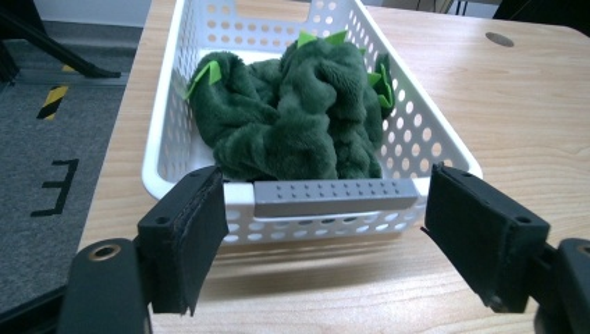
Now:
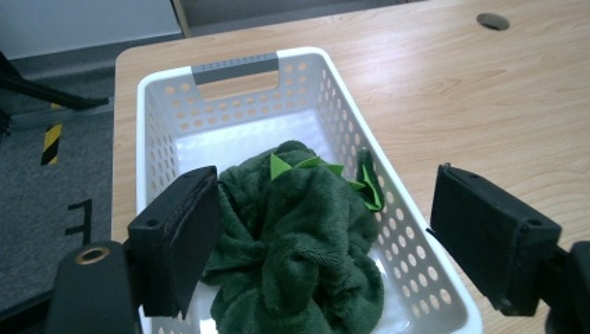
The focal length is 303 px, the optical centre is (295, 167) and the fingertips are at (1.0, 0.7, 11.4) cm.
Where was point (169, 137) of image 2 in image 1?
[196, 43]
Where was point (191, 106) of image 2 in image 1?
[224, 16]
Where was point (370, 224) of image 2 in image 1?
[377, 125]
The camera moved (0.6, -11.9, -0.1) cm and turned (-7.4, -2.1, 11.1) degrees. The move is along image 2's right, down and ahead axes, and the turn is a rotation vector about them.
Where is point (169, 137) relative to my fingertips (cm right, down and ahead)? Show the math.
Match in image 1: (196, 43)
Lens distortion: small
Corrected for the turn = (196, 43) rotated by (7.4, 2.1, -11.1) degrees = (176, 19)
Disparity in y = 19 - 137 = -118 px
Pixels from centre = 19 - 167 = -148 px
Depth = (focal length * move down - pixels from centre * move ahead) / disparity = (303 * (-11.9) - (-148) * (-0.1)) / (-118) = (-3605.7 - 14.8) / (-118) = -3620.5 / (-118) = 30.7 cm
Right of the camera = (x - centre x) * depth / focal length = (169 - 295) * 30.7 / 303 = -12.8 cm
Down from the camera = (y - centre y) * depth / focal length = (137 - 167) * 30.7 / 303 = -3.0 cm
From the fingertips = (right, down, depth) - fingertips = (-12.8, -3.0, 30.7) - (1.0, 0.7, 11.4) = (-13.8, -3.7, 19.3) cm
Between the fingers? no
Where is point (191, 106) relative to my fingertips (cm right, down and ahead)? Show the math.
Match in image 1: (224, 16)
Lens distortion: small
Corrected for the turn = (224, 16) rotated by (7.4, 2.1, -11.1) degrees = (197, -17)
Disparity in y = -17 - 106 = -123 px
Pixels from centre = -17 - 167 = -184 px
Depth = (focal length * move down - pixels from centre * move ahead) / disparity = (303 * (-11.9) - (-184) * (-0.1)) / (-123) = (-3605.7 - 18.4) / (-123) = -3624.1 / (-123) = 29.5 cm
Right of the camera = (x - centre x) * depth / focal length = (191 - 295) * 29.5 / 303 = -10.1 cm
Down from the camera = (y - centre y) * depth / focal length = (106 - 167) * 29.5 / 303 = -5.9 cm
From the fingertips = (right, down, depth) - fingertips = (-10.1, -5.9, 29.5) - (1.0, 0.7, 11.4) = (-11.1, -6.6, 18.1) cm
Between the fingers? no
